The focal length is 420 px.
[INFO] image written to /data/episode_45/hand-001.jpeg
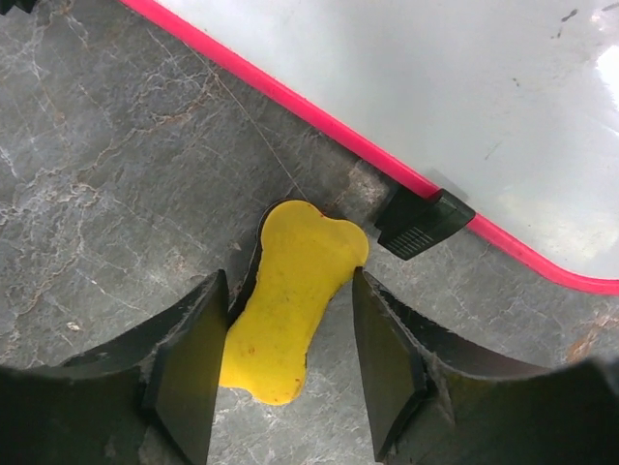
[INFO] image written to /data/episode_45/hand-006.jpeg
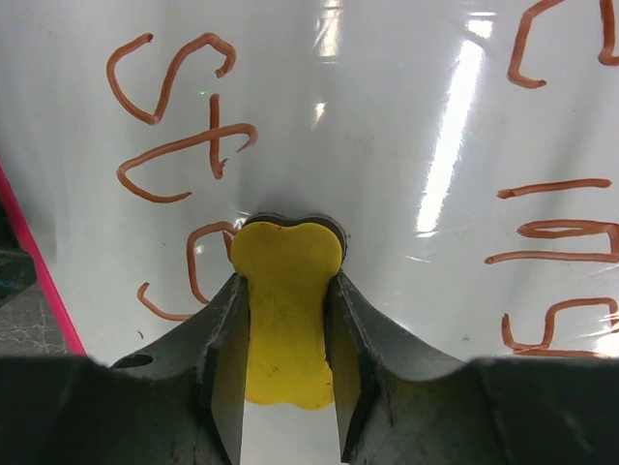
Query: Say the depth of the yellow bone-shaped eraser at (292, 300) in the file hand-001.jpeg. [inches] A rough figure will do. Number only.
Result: 6
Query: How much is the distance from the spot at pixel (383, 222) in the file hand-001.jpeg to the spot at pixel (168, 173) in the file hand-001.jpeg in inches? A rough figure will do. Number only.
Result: 3
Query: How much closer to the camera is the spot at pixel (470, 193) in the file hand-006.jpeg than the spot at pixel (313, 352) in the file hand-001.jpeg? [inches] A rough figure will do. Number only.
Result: 1
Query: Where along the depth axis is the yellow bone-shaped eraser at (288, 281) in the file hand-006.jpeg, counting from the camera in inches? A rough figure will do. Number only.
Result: 5
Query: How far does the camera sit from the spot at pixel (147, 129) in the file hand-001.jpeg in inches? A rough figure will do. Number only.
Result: 6
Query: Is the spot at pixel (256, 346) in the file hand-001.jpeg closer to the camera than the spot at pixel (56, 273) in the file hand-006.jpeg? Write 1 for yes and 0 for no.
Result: 1
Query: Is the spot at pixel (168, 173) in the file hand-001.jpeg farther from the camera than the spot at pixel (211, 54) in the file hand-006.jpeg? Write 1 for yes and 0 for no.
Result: 1
